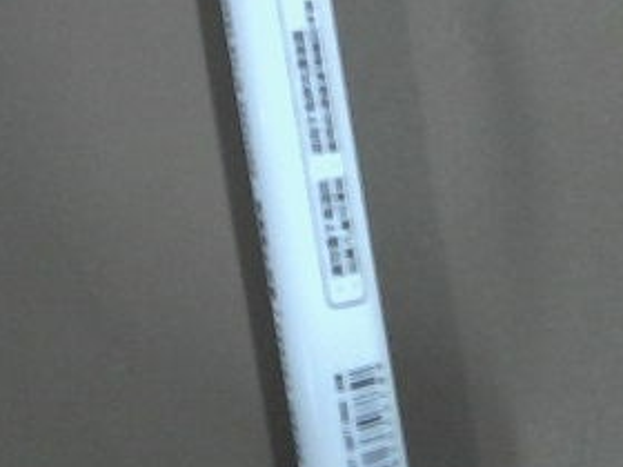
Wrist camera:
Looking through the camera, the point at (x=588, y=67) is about 15 centimetres away.
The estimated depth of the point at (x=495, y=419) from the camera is 16 centimetres.
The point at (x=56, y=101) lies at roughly 15 centimetres from the camera.
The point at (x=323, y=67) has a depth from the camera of 14 centimetres.
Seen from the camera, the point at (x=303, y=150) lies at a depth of 14 centimetres.
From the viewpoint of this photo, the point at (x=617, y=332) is 16 centimetres away.
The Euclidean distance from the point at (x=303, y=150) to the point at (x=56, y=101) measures 4 centimetres.
